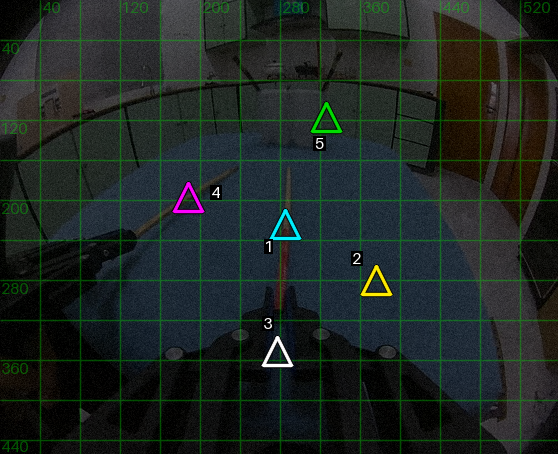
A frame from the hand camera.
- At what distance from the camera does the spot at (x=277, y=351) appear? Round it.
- around 11 cm
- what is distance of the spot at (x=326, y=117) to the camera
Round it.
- around 180 cm
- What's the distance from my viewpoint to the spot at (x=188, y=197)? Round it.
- around 24 cm
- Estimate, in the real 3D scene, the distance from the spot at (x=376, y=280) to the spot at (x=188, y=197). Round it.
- around 22 cm
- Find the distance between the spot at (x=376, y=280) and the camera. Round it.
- around 15 cm
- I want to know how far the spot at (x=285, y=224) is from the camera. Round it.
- around 19 cm
